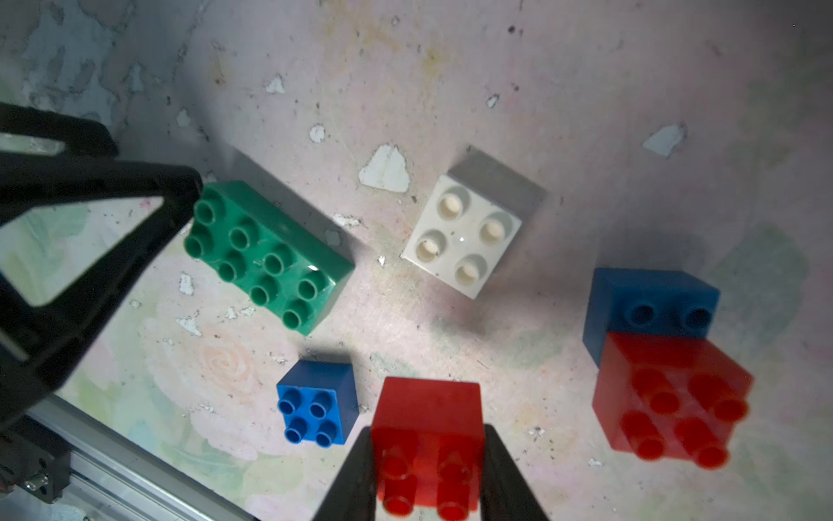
Q1. Robot, is the longer green brick at column 256, row 246 under 50 millimetres from your finger tips?
A1. no

Q2. What is the Euclidean distance from the gripper fingertips to the red lego brick at column 672, row 389?
A2. about 75 millimetres

Q3. the blue brick at column 316, row 389 less than 130 millimetres from the end effector fingertips
A3. yes

